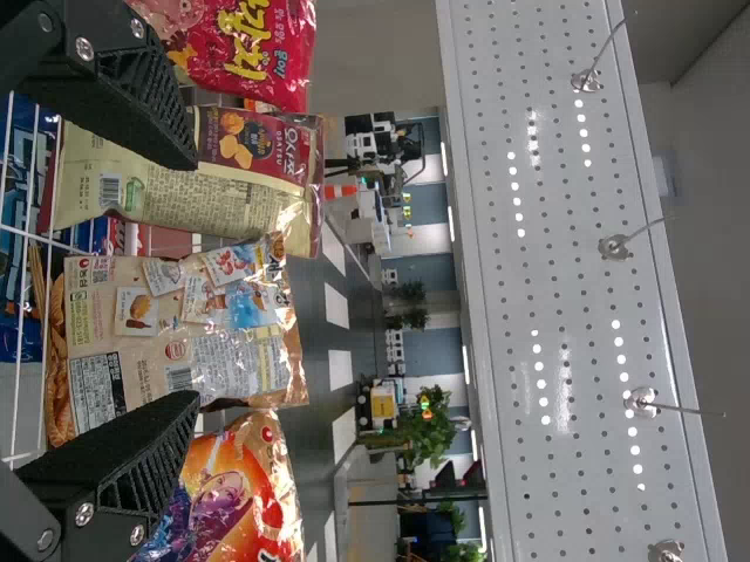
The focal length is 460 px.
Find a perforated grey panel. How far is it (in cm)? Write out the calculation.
Position in the image: (563, 281)
Endpoints: (465, 294), (673, 270)
Span in the image = sqrt((673 - 465)^2 + (294 - 270)^2) = 209 px
Physical span: about 19.1 cm
Depth = focal length * physical span / span in the image = 460 * 19.1 / 209 = 42.0 cm
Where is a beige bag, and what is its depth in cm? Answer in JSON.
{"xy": [177, 334], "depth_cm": 37.9}
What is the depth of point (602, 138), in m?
0.445
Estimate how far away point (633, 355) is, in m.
0.410
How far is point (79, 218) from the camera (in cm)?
38.6
